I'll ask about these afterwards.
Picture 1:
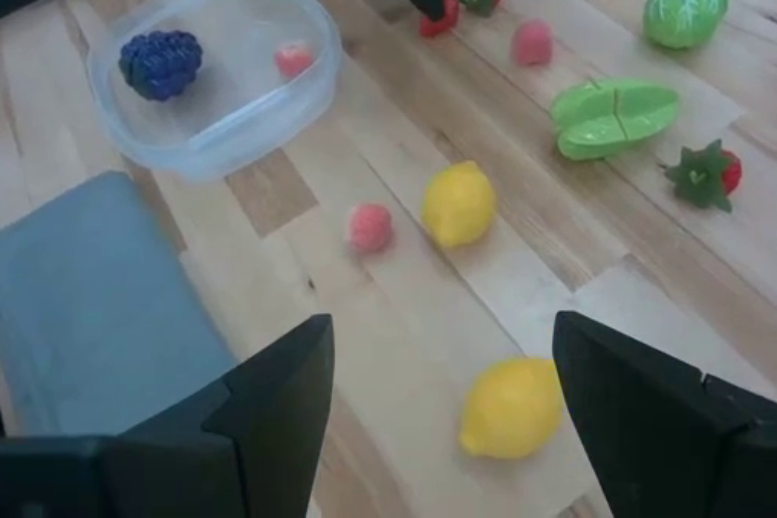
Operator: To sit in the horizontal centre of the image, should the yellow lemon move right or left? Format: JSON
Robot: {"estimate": "left"}
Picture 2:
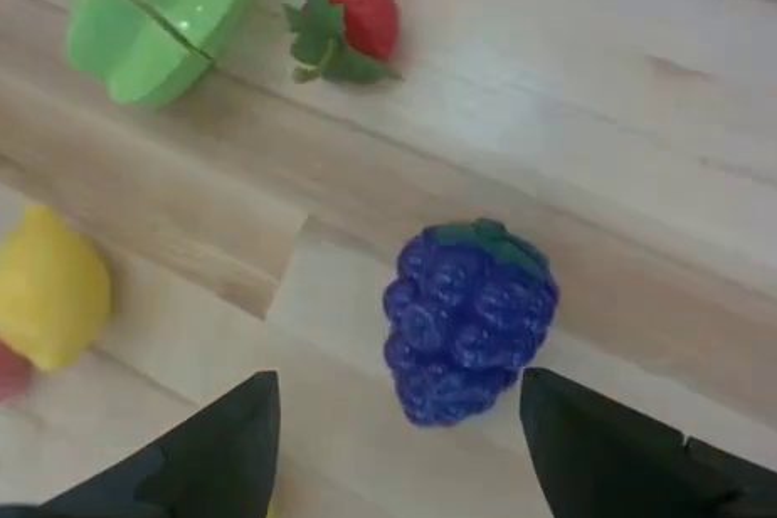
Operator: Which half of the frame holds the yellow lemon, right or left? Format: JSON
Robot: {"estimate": "left"}
